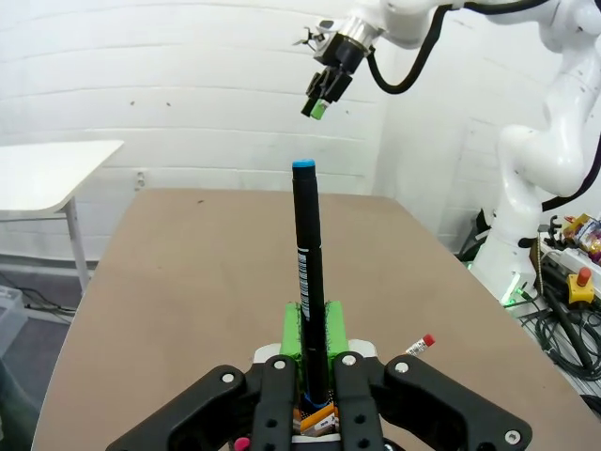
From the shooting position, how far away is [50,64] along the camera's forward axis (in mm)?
1198

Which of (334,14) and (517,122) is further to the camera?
(517,122)

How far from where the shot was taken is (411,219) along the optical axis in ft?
2.337

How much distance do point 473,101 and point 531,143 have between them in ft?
4.484

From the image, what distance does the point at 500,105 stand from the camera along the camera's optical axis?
5.649ft

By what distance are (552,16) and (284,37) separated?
1.214m

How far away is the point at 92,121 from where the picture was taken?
1399 millimetres

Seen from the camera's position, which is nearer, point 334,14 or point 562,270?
point 562,270

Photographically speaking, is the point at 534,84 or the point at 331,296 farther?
the point at 534,84

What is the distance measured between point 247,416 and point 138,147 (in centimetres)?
168.7

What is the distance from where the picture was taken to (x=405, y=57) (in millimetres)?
1497

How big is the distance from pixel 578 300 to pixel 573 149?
0.418 meters

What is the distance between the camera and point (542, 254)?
866 millimetres

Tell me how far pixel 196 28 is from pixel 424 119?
124.5 cm

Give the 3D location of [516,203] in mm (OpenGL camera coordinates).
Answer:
(453, 55, -609)

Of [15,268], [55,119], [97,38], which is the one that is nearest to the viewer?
[97,38]

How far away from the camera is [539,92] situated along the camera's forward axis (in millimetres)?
1723

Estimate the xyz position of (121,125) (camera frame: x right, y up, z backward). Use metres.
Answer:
(-0.868, 0.508, -1.448)

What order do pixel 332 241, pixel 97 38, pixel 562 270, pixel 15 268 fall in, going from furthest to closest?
1. pixel 15 268
2. pixel 97 38
3. pixel 562 270
4. pixel 332 241

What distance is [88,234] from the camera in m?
1.663

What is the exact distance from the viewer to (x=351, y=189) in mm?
1868

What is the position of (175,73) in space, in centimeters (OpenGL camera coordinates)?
(-57.9, 72.4, -139.4)

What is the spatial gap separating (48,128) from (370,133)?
1.700m
